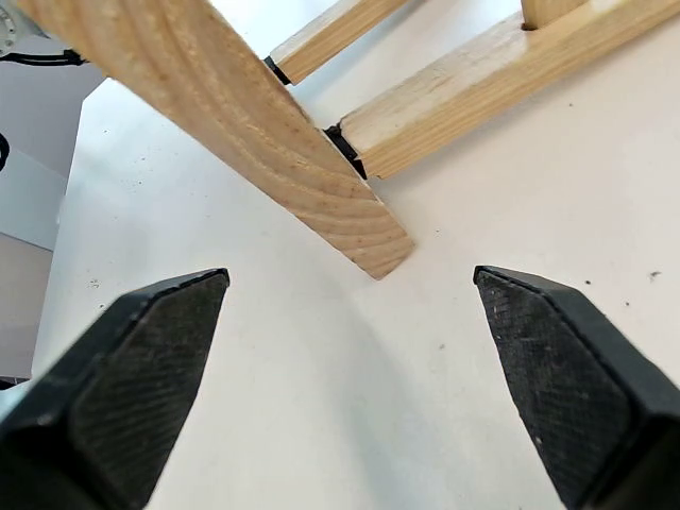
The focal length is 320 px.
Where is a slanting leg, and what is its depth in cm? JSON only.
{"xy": [173, 50], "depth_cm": 6.9}
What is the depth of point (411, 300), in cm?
13.6
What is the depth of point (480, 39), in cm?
13.7
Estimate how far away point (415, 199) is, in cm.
15.9
